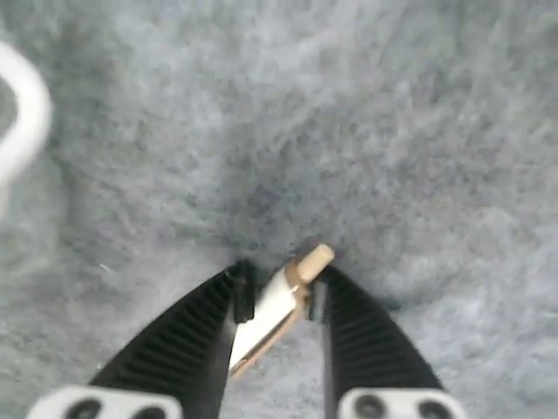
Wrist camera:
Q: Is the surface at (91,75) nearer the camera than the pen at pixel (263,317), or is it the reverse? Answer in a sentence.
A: Of the two, the surface at (91,75) and the pen at pixel (263,317), the one nearest the camera is the surface at (91,75).
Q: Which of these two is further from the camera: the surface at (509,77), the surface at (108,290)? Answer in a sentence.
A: In terms of distance to the camera, between the surface at (509,77) and the surface at (108,290) the larger belongs to the surface at (108,290).
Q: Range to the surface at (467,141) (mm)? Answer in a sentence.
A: In this image, the depth of the surface at (467,141) is roughly 100 millimetres.
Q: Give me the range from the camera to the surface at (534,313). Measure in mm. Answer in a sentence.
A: The distance between the lens and the surface at (534,313) is 131 millimetres.
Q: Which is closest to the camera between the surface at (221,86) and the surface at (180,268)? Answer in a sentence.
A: Measured from the camera, the closer of the surface at (221,86) and the surface at (180,268) is the surface at (221,86).
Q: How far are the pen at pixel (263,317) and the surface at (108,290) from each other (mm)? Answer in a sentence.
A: The pen at pixel (263,317) and the surface at (108,290) are 49 millimetres apart.
